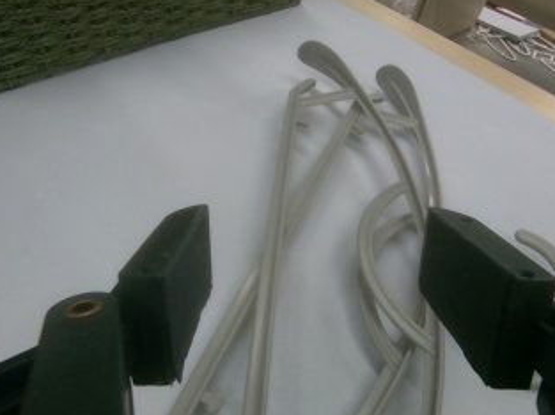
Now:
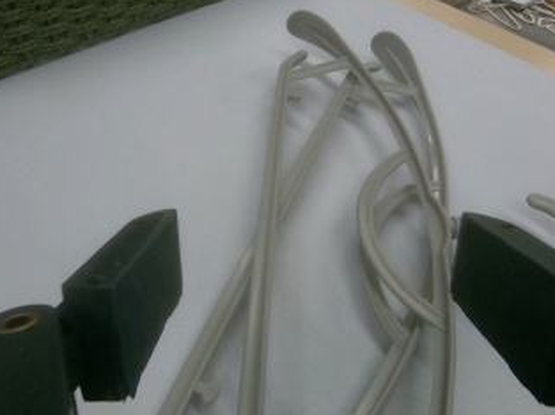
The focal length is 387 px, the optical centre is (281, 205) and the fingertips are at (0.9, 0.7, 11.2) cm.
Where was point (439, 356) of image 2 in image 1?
[428, 379]
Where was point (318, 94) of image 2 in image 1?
[324, 121]
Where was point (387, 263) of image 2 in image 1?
[382, 286]
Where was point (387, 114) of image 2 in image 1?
[388, 144]
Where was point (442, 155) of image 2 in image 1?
[438, 187]
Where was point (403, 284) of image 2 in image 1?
[396, 307]
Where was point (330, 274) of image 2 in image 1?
[330, 294]
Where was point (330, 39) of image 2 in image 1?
[338, 70]
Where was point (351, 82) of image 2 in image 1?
[357, 111]
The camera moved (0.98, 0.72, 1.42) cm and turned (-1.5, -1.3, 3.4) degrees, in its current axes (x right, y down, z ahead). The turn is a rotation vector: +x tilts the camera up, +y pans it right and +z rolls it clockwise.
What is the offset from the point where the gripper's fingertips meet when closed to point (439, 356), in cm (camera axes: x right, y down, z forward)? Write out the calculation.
Same point in image 1: (428, 379)
Lens distortion: small
Without the rotation = (428, 379) rotated by (1.5, 1.3, -3.4) degrees = (446, 359)
Disparity in x = 446 - 439 = 7 px, too small to triangulate
Estimated depth ~ 19.1 cm
Right of the camera = (x - centre x) * depth / focal length = (439 - 281) * 19.1 / 387 = 7.8 cm
Down from the camera = (y - centre y) * depth / focal length = (356 - 205) * 19.1 / 387 = 7.5 cm
Offset = (right, down, depth) - fingertips = (7.8, 7.5, 19.1) - (0.9, 0.7, 11.2) = (6.9, 6.8, 7.9) cm
Between the fingers? no
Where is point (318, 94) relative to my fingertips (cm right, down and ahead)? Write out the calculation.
Same point in image 1: (324, 121)
Lens distortion: small
Without the rotation = (324, 121) rotated by (1.5, 1.3, -3.4) degrees = (328, 107)
Disparity in y = 107 - 94 = 13 px
Pixels from centre = 107 - 205 = -98 px
Depth = (focal length * move down - pixels from centre * move ahead) / disparity = (387 * 0.72 - (-98) * 1.42) / 13 = (278.64 - (-139.16)) / 13 = 417.8 / 13 = 32.1 cm
Right of the camera = (x - centre x) * depth / focal length = (318 - 281) * 32.1 / 387 = 3.1 cm
Down from the camera = (y - centre y) * depth / focal length = (94 - 205) * 32.1 / 387 = -9.2 cm
Offset = (right, down, depth) - fingertips = (3.1, -9.2, 32.1) - (0.9, 0.7, 11.2) = (2.2, -9.9, 20.9) cm
Between the fingers? no
